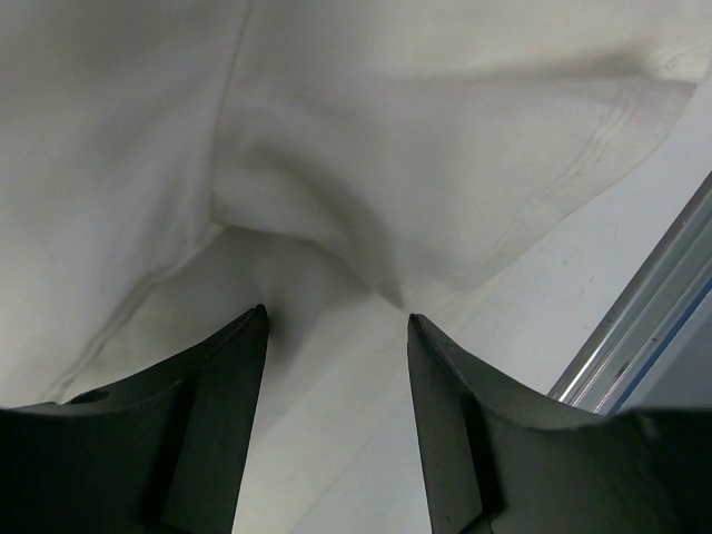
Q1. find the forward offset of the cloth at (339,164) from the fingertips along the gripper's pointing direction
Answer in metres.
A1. 0.02 metres.

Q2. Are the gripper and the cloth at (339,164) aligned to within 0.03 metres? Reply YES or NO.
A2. NO

